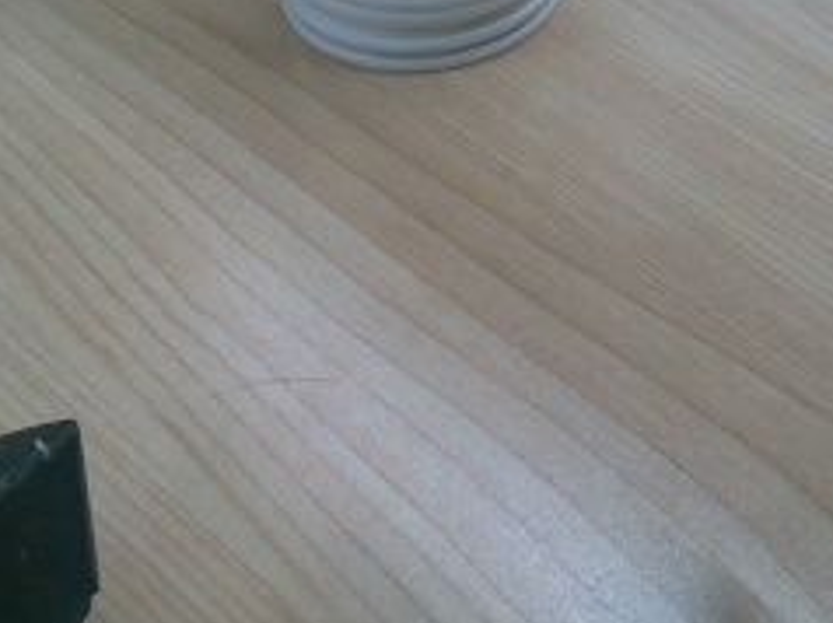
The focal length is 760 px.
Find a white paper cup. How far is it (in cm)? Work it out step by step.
Location: (390, 22)
Edge pixels: (292, 24), (540, 24)
Apparent size = 540 - 292 = 248 px
True size ~ 6.1 cm
Distance from the camera = focal length * true size / apparent size = 760 * 6.1 / 248 = 18.7 cm
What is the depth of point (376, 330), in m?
0.144
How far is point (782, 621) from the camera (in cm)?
11.3
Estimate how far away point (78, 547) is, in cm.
8.5
